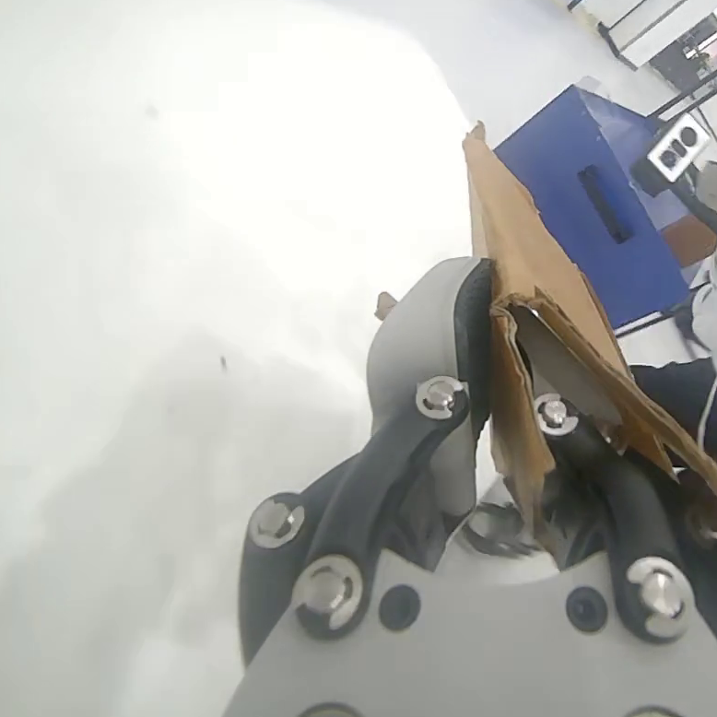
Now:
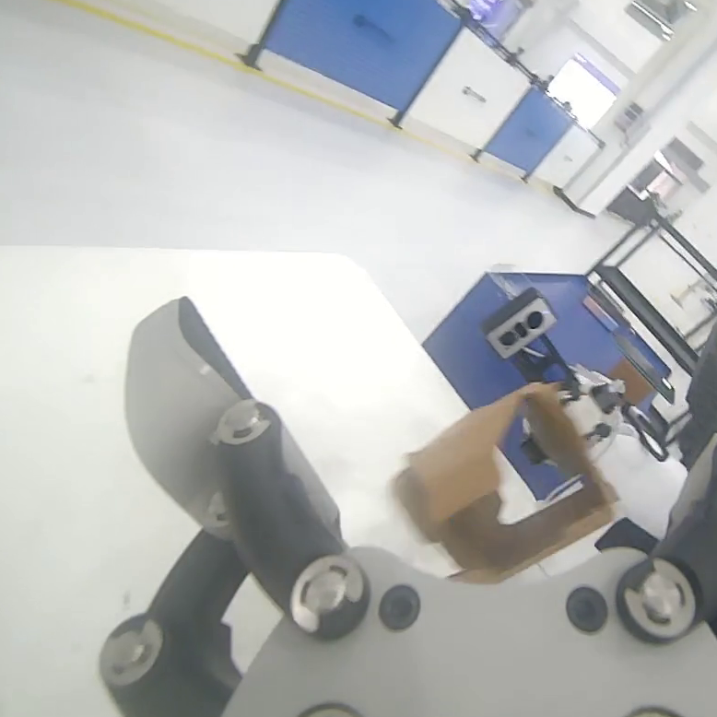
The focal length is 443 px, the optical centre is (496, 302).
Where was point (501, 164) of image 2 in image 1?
out of view
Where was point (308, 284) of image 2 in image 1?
[374, 58]
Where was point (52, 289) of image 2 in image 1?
out of view
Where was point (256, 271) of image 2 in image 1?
[320, 27]
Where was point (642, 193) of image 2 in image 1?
[691, 51]
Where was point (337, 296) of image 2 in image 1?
[405, 80]
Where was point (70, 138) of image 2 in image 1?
out of view
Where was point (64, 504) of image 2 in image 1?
[139, 250]
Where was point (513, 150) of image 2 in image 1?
out of view
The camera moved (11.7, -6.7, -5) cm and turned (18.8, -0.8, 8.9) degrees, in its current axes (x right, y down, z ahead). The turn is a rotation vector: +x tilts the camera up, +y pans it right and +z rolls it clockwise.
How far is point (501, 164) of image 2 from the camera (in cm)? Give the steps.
Same point in image 1: out of view, so can't triangulate
Estimated depth ≈ 545.4 cm
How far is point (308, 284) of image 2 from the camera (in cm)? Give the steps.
Same point in image 1: (374, 58)
Lens distortion: small
With the camera's turn undone = (374, 58) rotated by (-18.8, 0.8, -8.9) degrees = (371, 242)
Parallax in x = 371 − 308 = 63 px
Pixels from centre = 371 − 496 = -125 px
Depth = (focal length × move right − pixels from centre × move ahead) / parallax = (443 × 11.7 − (-125) × (-5)) / 63 = (5183.1 − 625) / 63 = 4558.1 / 63 = 72.4 cm
